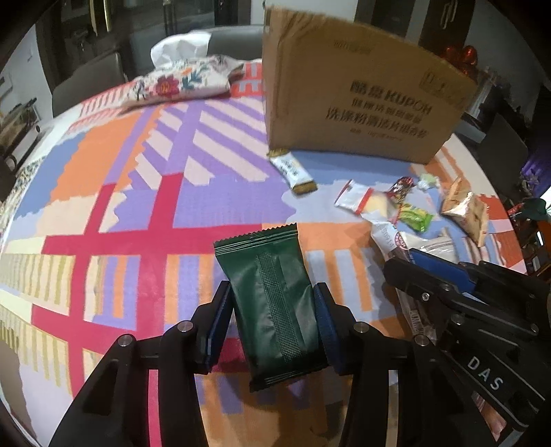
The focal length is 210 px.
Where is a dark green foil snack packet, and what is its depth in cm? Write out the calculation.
Location: (262, 264)
Edge pixels: (235, 316), (312, 296)
Span in pixels = √((312 − 235)² + (316 − 296)²) = 80 px
Real span ≈ 4.4 cm
Depth = focal length × real span / span in pixels = 210 × 4.4 / 80 = 11.6 cm
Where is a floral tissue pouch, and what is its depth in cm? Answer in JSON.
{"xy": [194, 78], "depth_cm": 24.5}
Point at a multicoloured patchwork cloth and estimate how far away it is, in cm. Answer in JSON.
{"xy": [119, 218], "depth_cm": 16.6}
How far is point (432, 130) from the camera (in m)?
0.178
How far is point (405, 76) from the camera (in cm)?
12.4
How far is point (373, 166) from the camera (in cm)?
22.0
